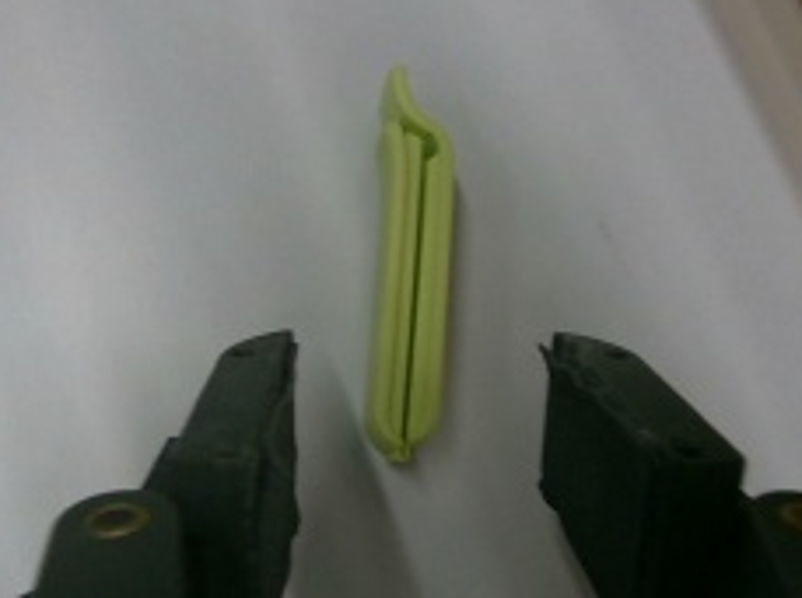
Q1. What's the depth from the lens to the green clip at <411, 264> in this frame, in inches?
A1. Looks like 4.9 inches.

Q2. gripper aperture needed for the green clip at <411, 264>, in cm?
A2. I'd estimate 1.1 centimeters.

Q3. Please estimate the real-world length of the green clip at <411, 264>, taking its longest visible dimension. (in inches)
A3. close to 2.4 inches

